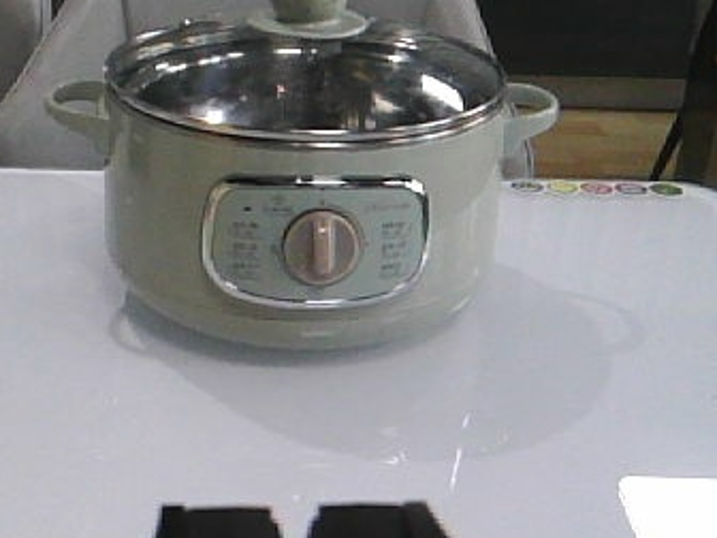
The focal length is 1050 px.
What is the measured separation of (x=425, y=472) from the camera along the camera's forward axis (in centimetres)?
52.0

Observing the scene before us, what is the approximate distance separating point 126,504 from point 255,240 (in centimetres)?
15.0

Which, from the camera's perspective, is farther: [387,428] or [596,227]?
[596,227]

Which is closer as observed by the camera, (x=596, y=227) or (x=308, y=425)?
(x=308, y=425)

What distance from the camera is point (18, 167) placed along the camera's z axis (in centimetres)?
87.4

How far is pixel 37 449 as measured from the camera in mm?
514

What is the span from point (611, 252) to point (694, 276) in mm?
58

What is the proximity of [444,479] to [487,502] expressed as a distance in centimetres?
2.6

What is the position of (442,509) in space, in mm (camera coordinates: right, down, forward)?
(39, 112, 493)

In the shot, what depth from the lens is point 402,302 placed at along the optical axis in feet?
1.897

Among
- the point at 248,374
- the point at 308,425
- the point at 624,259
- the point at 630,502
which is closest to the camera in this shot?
the point at 630,502

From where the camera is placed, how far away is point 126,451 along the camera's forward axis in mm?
518

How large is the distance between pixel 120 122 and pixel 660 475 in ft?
1.107

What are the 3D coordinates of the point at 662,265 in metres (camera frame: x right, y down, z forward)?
(0.211, -0.002, 0.752)

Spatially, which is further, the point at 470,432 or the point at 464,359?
the point at 464,359

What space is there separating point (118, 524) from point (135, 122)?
0.216 meters

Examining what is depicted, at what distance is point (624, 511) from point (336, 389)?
0.165m

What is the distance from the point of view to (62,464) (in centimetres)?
50.5

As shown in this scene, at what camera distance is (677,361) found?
636mm

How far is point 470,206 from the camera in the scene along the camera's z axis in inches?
23.31

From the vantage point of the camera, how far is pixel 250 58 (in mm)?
594

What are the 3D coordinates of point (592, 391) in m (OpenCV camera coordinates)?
(0.130, 0.069, 0.600)

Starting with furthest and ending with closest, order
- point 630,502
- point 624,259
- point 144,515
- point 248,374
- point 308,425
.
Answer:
point 624,259 → point 248,374 → point 308,425 → point 630,502 → point 144,515
